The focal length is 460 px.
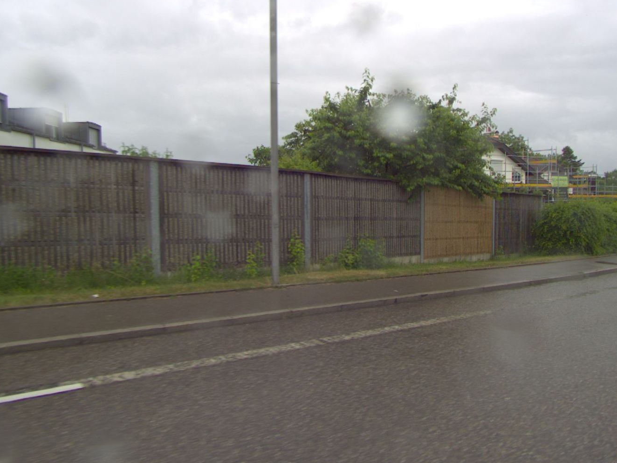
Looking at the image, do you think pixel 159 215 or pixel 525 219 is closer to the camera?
pixel 159 215

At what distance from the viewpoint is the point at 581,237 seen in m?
19.1

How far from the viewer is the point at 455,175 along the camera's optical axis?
1545 centimetres

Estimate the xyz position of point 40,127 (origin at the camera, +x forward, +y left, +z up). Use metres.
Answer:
(23.47, 14.12, 5.23)

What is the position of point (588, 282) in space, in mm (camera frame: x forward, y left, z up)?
(11539, -6837, -1184)

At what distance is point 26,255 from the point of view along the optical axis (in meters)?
7.83

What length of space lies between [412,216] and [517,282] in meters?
3.81

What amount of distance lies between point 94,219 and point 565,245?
18044 millimetres

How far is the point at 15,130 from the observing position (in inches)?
833

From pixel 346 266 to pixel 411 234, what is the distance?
3663mm

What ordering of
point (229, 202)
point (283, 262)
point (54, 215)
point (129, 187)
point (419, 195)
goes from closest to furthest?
point (54, 215) < point (129, 187) < point (229, 202) < point (283, 262) < point (419, 195)

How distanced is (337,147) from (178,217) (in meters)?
5.33

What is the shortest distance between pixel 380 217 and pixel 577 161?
57.0 metres

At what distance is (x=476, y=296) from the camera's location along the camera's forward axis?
905cm

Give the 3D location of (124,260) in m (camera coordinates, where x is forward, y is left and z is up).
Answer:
(8.67, 3.53, -0.54)

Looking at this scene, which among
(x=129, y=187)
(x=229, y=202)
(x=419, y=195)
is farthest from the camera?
(x=419, y=195)

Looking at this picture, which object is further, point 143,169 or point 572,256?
point 572,256

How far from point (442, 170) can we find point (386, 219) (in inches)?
113

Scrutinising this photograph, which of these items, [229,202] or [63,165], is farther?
[229,202]

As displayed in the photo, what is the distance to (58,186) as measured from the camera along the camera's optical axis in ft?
26.3

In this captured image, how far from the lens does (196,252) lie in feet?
30.8

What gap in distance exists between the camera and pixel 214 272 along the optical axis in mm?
9332

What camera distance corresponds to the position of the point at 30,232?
307 inches
